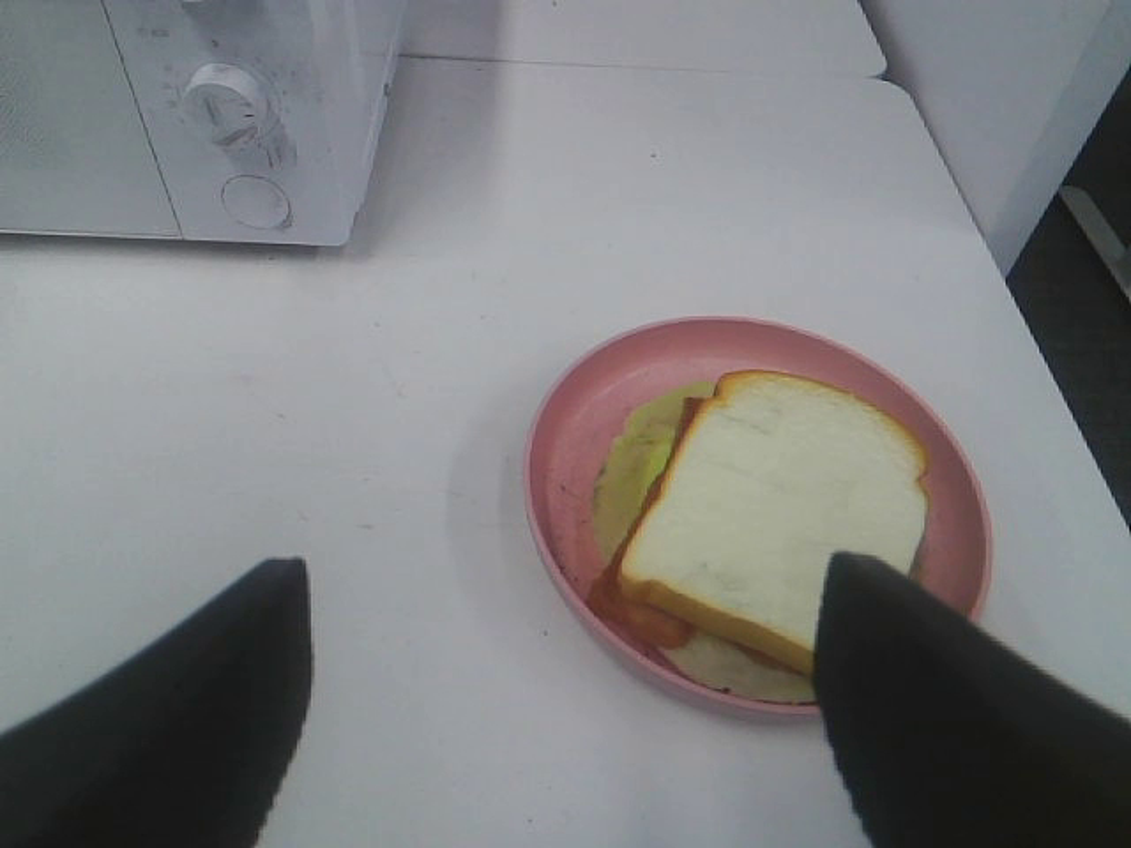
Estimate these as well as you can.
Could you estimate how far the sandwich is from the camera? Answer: About 0.374 m.
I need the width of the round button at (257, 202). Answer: About 0.035 m.
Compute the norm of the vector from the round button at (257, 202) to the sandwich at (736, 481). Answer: About 0.301 m.
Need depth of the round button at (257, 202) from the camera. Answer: About 0.485 m.
